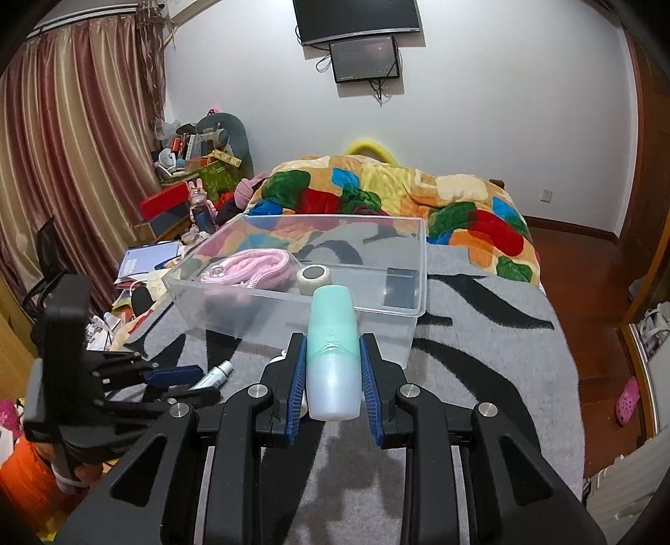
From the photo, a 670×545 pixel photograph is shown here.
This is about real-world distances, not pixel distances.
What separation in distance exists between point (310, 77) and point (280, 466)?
1.861m

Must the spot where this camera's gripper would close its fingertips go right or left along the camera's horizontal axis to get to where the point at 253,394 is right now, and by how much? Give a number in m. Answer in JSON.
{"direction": "left", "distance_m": 0.026}

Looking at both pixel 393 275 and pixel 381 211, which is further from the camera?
pixel 381 211

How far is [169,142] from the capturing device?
5.294 feet

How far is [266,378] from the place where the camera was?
3.45 inches

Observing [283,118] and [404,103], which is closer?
[404,103]

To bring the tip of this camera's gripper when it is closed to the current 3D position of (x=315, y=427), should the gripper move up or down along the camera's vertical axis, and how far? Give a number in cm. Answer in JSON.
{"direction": "down", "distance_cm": 7.6}

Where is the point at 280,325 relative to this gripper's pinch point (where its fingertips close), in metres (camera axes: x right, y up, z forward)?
(-0.043, -0.003, 0.089)

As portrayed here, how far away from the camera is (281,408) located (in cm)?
7.5

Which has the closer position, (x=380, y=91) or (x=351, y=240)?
(x=351, y=240)

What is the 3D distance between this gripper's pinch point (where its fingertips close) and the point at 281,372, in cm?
4.3

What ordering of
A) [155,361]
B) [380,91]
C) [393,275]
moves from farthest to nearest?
[380,91] > [393,275] > [155,361]

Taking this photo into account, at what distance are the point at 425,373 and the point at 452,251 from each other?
0.362 meters

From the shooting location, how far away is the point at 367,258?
1.089 ft

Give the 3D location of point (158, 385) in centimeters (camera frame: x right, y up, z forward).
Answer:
(-15.3, -9.6, 18.1)

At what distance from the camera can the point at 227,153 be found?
160.8cm

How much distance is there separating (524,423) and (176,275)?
1.181 feet

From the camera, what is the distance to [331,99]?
1391 mm

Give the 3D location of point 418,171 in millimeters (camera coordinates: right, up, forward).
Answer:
(307, 369, 800)

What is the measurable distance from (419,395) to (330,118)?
178.7 centimetres

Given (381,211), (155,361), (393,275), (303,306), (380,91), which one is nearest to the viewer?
(303,306)

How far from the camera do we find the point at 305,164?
819 millimetres

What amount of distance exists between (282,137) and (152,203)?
1.041m

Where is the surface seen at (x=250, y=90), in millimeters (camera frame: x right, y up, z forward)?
(-566, 1358, 1440)

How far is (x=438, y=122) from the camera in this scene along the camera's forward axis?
1.295 meters

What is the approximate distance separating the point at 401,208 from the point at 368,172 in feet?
0.572

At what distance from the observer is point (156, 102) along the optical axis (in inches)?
54.68
